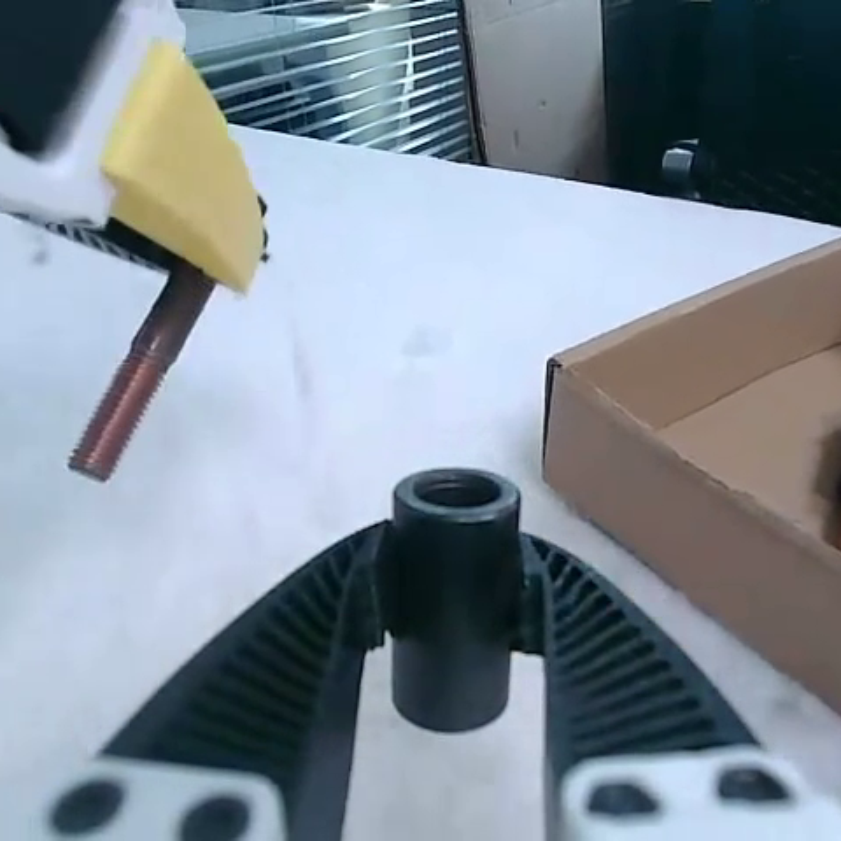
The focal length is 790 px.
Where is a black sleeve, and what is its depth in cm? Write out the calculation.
Position in the image: (454, 605)
Edges: (449, 468), (449, 731)
Span in pixels = 731 − 468 = 263 px
Actual span ≈ 4.2 cm
Depth = focal length × actual span ÷ span in pixels = 790 × 4.2 ÷ 263 = 12.6 cm
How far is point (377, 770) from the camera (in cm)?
17.4
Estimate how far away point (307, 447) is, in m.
0.267
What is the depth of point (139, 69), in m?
0.129
